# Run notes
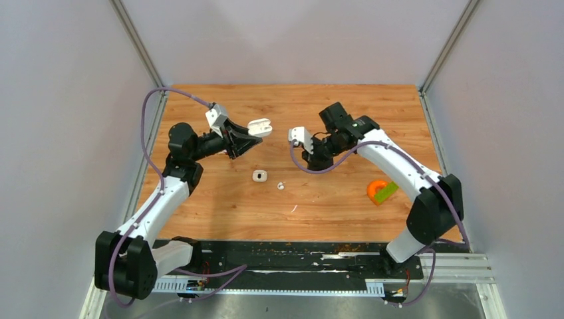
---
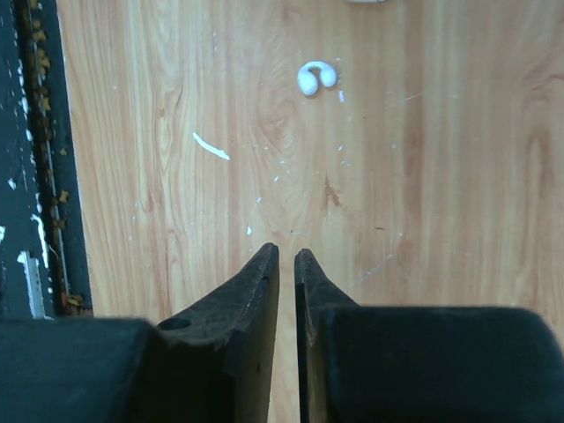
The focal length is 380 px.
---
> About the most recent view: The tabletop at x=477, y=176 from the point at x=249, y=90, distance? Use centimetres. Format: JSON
{"estimate_cm": 18.7}
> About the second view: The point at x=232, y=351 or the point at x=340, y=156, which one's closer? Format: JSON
{"estimate": "point at x=232, y=351"}
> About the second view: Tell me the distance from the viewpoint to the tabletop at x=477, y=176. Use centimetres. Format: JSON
{"estimate_cm": 28.1}
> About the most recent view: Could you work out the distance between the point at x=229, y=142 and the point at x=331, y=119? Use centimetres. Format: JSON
{"estimate_cm": 8.1}
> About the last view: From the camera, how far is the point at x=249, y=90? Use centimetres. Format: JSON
{"estimate_cm": 28.7}
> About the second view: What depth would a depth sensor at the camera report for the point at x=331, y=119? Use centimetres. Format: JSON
{"estimate_cm": 28.4}
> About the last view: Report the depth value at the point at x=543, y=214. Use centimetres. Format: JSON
{"estimate_cm": 28.1}
